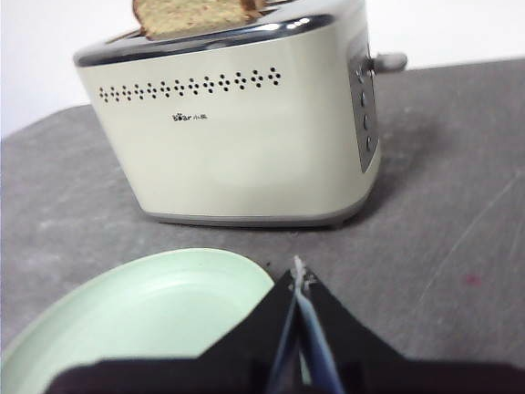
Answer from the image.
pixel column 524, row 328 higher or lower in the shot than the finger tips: lower
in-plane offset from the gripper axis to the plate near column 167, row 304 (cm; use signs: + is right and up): (-10.3, -12.1)
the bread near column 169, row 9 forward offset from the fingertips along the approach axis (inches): 9.8
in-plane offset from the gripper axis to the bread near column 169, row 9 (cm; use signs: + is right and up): (-10.3, 9.5)
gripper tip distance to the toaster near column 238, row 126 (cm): 21.3
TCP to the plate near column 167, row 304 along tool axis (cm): 15.8
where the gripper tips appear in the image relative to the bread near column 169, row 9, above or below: below
